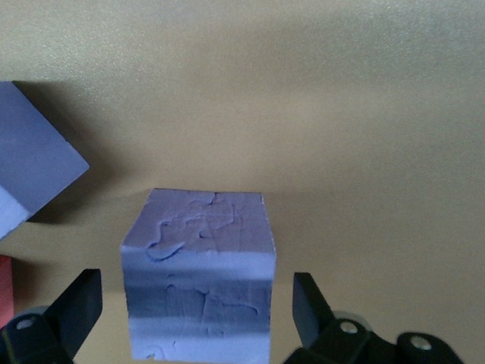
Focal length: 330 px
Tell me the up/down offset of the purple block at x=197, y=275 relative to the end effector's line of sight in the wrist image. 0.02 metres up in the tool frame.
